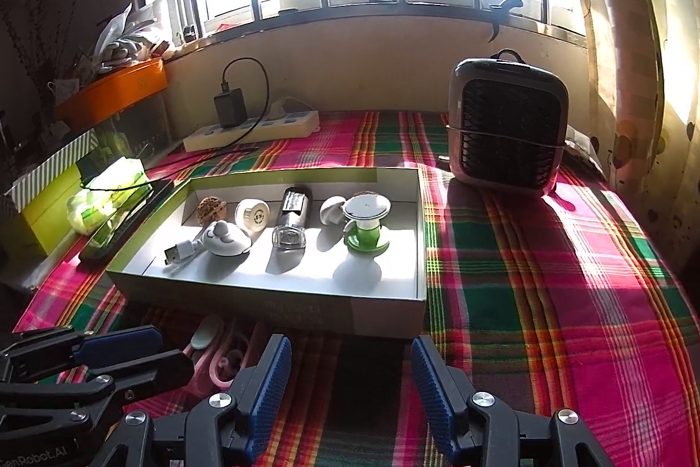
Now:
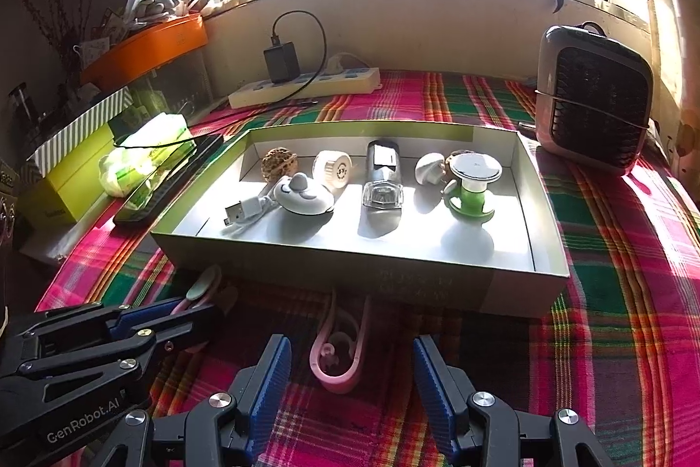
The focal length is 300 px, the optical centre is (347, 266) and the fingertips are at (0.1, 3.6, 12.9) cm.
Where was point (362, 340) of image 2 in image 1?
[247, 357]
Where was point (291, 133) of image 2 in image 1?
[226, 182]
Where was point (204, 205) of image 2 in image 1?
[151, 246]
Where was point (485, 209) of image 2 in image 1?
[379, 243]
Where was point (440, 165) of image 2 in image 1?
[340, 207]
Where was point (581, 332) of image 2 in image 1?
[460, 350]
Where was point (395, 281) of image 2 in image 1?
[279, 310]
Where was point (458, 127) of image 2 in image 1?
[364, 170]
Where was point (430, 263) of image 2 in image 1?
[307, 295]
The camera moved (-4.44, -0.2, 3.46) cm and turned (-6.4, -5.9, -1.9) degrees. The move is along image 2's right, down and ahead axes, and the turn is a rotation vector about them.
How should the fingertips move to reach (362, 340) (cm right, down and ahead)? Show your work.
Match in image 1: (247, 357)
Lens distortion: too large to triangulate
Estimated depth ≈ 12.4 cm
Right of the camera = (x - centre x) · depth / focal length = (362 - 347) · 12.4 / 300 = 0.6 cm
Down from the camera = (y - centre y) · depth / focal length = (340 - 266) · 12.4 / 300 = 3.1 cm
From the fingertips = (right, down, depth) - fingertips = (0.6, 3.1, 12.4) - (0.1, 3.6, 12.9) = (0.5, -0.5, -0.5) cm
Between the fingers? yes
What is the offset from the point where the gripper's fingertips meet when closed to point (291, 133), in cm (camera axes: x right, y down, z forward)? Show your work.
Match in image 1: (226, 182)
Lens distortion: too large to triangulate
Estimated depth ≈ 24.8 cm
Right of the camera ≈ -5.0 cm
Down from the camera ≈ -12.0 cm
From the fingertips = (right, down, depth) - fingertips = (-5.0, -12.0, 24.8) - (0.1, 3.6, 12.9) = (-5.1, -15.6, 11.9) cm
Between the fingers? no
